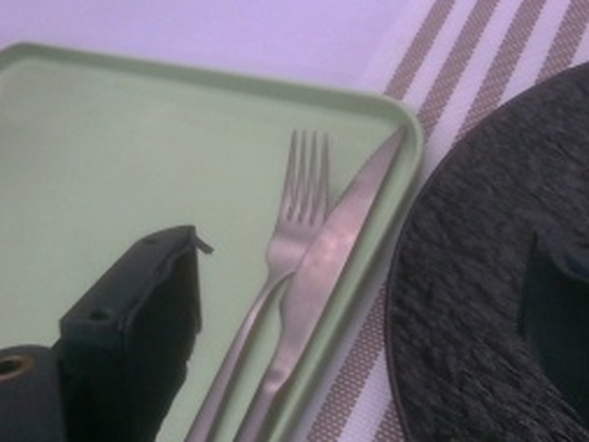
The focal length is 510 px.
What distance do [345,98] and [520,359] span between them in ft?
0.475

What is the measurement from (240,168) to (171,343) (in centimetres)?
18.4

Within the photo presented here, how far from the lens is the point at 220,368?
0.207 m

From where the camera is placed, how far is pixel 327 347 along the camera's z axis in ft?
0.639

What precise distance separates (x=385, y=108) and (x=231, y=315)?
0.385ft

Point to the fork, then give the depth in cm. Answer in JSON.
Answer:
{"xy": [296, 203], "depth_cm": 23.6}

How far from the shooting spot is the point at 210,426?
7.74 inches

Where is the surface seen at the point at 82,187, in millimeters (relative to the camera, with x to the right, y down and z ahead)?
(-124, -20, 302)

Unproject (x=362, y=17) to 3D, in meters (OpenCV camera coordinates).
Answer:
(0.039, -0.117, 0.290)

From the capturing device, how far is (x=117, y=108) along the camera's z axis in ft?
1.081

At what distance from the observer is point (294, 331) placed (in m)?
0.200

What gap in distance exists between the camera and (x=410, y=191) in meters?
0.210

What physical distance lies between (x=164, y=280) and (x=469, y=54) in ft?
0.712

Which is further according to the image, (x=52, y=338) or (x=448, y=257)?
(x=52, y=338)

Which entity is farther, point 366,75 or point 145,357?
point 366,75

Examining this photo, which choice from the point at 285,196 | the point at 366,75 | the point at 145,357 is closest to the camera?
the point at 145,357

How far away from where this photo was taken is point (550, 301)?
8.7cm

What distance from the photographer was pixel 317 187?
237mm
